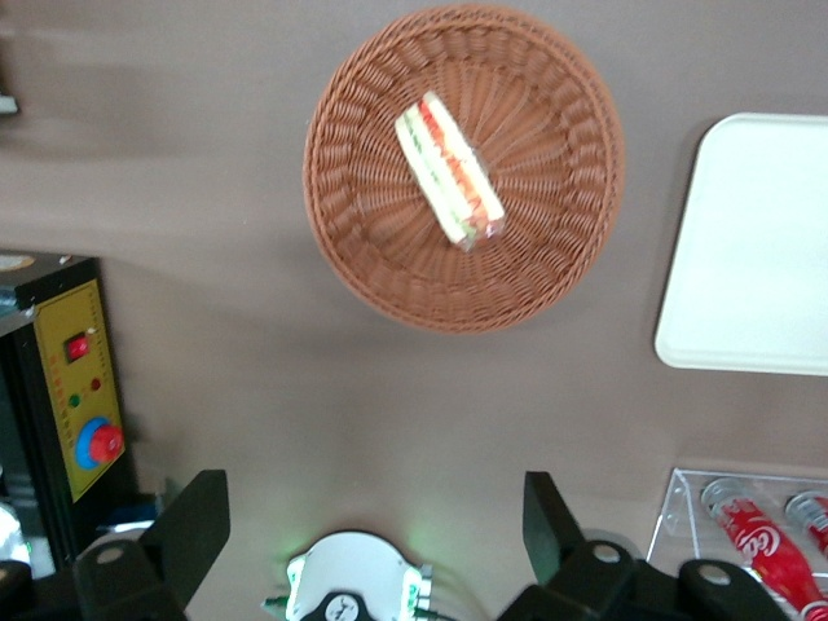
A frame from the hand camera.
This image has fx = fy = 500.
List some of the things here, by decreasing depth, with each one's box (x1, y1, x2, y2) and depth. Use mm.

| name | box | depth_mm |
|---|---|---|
| clear plastic bin | [647, 468, 828, 593] | 659 |
| white tray | [655, 114, 828, 375] | 538 |
| black and yellow machine | [0, 250, 138, 576] | 530 |
| red soda bottle | [701, 477, 828, 621] | 515 |
| round wicker basket | [304, 5, 624, 332] | 478 |
| wrapped sandwich | [395, 92, 505, 251] | 417 |

